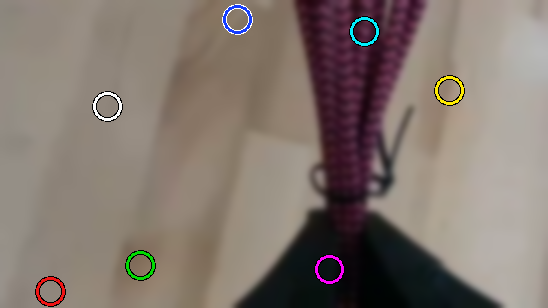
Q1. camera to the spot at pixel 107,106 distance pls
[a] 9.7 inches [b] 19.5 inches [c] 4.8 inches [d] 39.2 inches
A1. a

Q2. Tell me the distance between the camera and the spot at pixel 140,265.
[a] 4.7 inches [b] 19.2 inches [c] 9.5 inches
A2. c

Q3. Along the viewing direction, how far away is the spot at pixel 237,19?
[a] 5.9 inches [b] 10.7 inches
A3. b

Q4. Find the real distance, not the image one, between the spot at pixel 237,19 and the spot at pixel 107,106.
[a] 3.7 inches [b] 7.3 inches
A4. a

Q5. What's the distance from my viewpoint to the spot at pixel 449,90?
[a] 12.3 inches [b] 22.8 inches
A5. a

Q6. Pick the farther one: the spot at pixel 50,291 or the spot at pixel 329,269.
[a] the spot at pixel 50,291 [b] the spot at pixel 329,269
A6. a

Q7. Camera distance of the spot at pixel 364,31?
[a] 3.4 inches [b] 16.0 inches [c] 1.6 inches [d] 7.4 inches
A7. a

